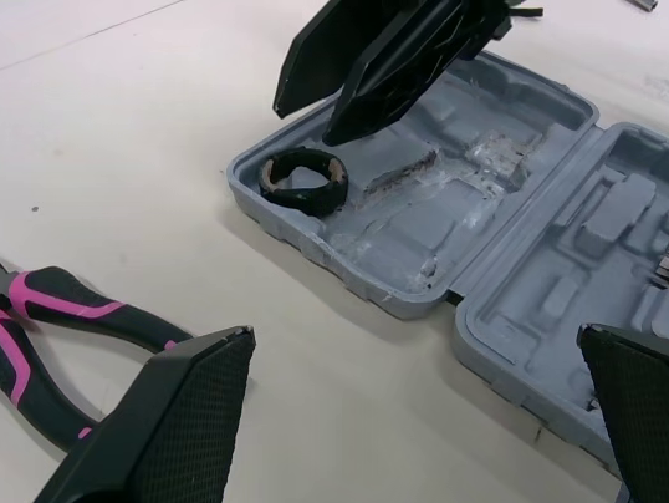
Q: Would it be wrong to deny that the dark tape roll at pixel (316,202) is to the left of the pliers at pixel (42,295), from the camera's perspective?
A: no
Q: If the image were flipped only top to bottom, which side of the dark tape roll at pixel (316,202) would the pliers at pixel (42,295) be on, left or right?
A: left
